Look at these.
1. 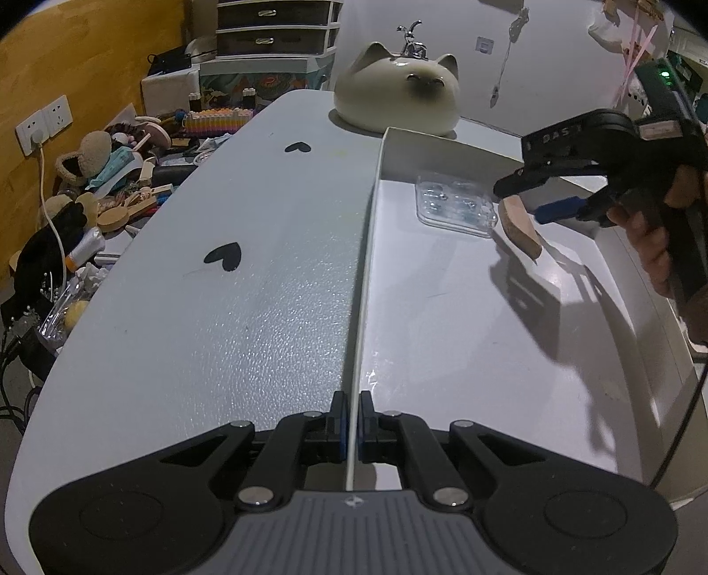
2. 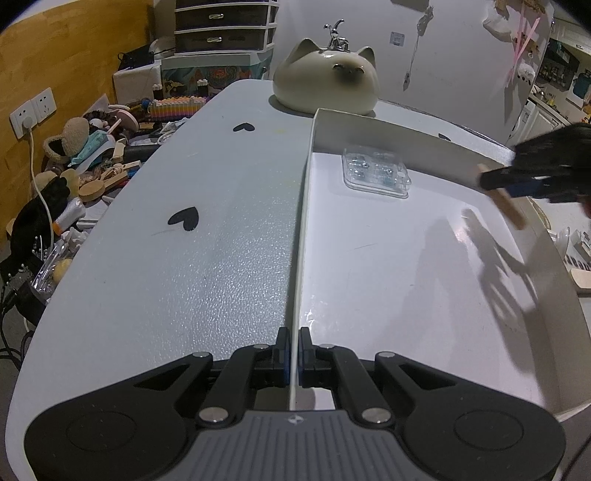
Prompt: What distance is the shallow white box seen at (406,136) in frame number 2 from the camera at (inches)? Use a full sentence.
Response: Measured from the camera, the shallow white box seen at (406,136) in frame number 2 is 11.0 inches away.

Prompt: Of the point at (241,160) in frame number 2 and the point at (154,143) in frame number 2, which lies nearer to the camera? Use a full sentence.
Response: Between the point at (241,160) in frame number 2 and the point at (154,143) in frame number 2, the one closer to the camera is the point at (241,160) in frame number 2.

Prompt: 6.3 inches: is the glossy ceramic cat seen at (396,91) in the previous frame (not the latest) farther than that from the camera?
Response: Yes.

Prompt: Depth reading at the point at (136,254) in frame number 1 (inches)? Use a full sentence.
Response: The z-distance from the camera to the point at (136,254) in frame number 1 is 8.4 inches.

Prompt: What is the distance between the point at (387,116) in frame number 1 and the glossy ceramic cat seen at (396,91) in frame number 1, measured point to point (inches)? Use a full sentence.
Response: The distance from the point at (387,116) in frame number 1 to the glossy ceramic cat seen at (396,91) in frame number 1 is 1.4 inches.

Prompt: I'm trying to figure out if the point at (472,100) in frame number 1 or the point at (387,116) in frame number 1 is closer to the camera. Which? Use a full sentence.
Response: Checking the point at (472,100) in frame number 1 against the point at (387,116) in frame number 1, the one with less depth is the point at (387,116) in frame number 1.

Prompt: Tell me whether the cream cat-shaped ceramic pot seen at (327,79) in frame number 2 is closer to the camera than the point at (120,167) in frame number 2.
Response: Yes.

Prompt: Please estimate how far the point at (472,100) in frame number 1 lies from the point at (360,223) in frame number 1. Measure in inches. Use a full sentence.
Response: The straight-line distance between the point at (472,100) in frame number 1 and the point at (360,223) in frame number 1 is 39.3 inches.

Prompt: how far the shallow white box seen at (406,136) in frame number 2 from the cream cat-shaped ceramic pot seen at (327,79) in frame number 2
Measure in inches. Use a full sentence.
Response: A string stretched from the shallow white box seen at (406,136) in frame number 2 to the cream cat-shaped ceramic pot seen at (327,79) in frame number 2 would measure 5.9 inches.

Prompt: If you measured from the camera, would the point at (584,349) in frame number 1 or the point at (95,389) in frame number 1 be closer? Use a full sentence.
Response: Looking at the point at (584,349) in frame number 1 and the point at (95,389) in frame number 1, what sits nearer the lens is the point at (95,389) in frame number 1.

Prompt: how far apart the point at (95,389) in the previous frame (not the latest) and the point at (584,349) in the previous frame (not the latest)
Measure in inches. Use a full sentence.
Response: A string stretched from the point at (95,389) in the previous frame (not the latest) to the point at (584,349) in the previous frame (not the latest) would measure 13.4 inches.

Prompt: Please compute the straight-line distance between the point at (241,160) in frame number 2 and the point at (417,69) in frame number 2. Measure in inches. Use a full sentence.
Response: As the crow flies, the point at (241,160) in frame number 2 to the point at (417,69) in frame number 2 is 40.1 inches.

